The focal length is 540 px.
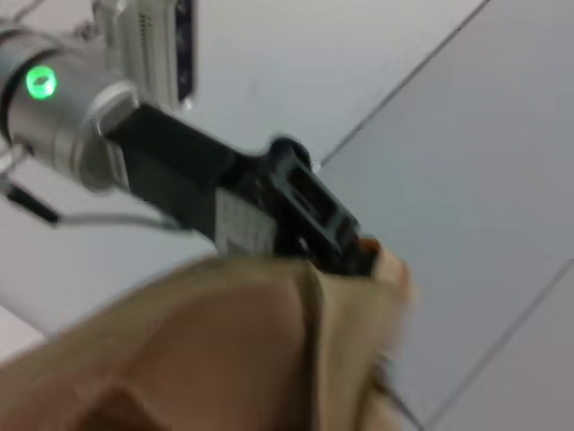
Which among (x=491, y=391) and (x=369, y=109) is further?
(x=369, y=109)

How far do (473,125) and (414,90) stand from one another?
13.3cm

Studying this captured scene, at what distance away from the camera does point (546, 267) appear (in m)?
0.550

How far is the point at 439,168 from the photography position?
695 millimetres

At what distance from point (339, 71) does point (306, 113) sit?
0.080m

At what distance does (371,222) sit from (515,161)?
0.183 meters

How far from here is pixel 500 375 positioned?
1.693 ft

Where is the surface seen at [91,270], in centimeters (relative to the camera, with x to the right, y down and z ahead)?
(-26.5, 7.1, 71.8)

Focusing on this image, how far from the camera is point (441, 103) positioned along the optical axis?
769 mm

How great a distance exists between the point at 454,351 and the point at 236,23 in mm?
478

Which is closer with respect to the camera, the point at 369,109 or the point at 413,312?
the point at 413,312

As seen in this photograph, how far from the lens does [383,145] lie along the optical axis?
77.1cm

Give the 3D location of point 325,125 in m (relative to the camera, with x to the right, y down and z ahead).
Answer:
(0.049, -0.138, 0.820)

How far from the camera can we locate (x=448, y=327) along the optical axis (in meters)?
0.558

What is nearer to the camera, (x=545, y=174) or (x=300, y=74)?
(x=545, y=174)

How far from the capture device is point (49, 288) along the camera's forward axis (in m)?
0.698

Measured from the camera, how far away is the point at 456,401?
0.518 m

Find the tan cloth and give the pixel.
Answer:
(225,341)
